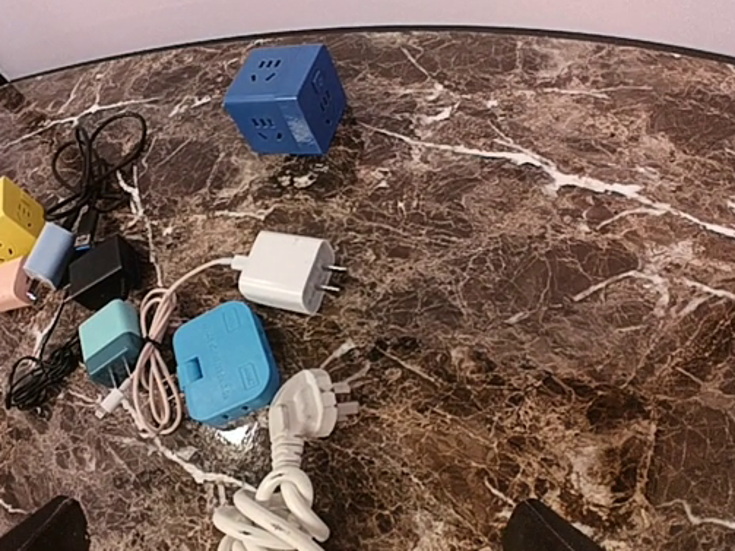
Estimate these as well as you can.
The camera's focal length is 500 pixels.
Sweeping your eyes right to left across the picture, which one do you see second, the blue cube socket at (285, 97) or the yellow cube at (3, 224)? the yellow cube
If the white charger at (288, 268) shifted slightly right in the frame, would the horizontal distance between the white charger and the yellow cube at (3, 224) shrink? no
